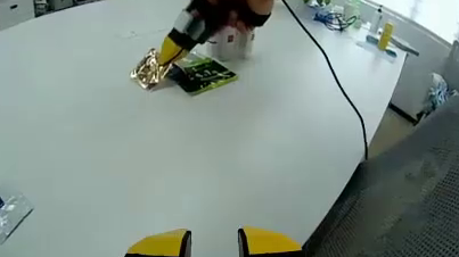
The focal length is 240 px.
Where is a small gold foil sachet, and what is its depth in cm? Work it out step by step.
Location: (148, 74)
Opposite edges: (139, 83), (159, 61)
Apparent size = √((159 − 139)² + (83 − 61)²) = 30 px
True size ≈ 4.9 cm
Depth = focal length × true size / apparent size = 240 × 4.9 / 30 = 39.2 cm
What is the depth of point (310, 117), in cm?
35.7
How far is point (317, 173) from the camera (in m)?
0.267
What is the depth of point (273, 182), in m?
0.252
